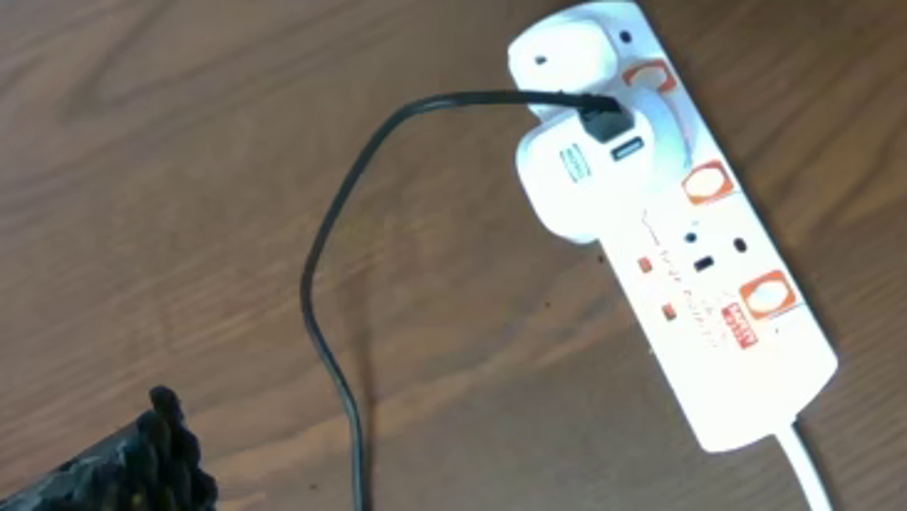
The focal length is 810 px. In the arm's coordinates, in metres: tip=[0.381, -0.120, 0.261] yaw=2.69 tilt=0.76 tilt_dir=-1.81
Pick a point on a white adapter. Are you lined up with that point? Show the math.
White adapter: at (628, 179)
Where the gripper would land, going straight down: (696, 427)
Offset right in the image ≈ -0.021 m
Offset up in the image ≈ 0.093 m
Image right, in the arm's axes = (cos(yaw), sin(yaw)) = (cos(2.69), sin(2.69)) = (-0.900, 0.436)
Image up, in the arm's axes = (-sin(yaw), cos(yaw)) = (-0.436, -0.900)
Move = offset right · image right + offset up · image up = -0.021 · (-0.900, 0.436) + 0.093 · (-0.436, -0.900) = (-0.022, -0.093) m
New position = tip + move = (0.381, -0.120) + (-0.022, -0.093) = (0.359, -0.213) m
Distance to move = √((-0.022)² + (-0.093)²) = 0.096 m
Lined up (within 0.02 m)? 0.096 ≥ 0.02, so no
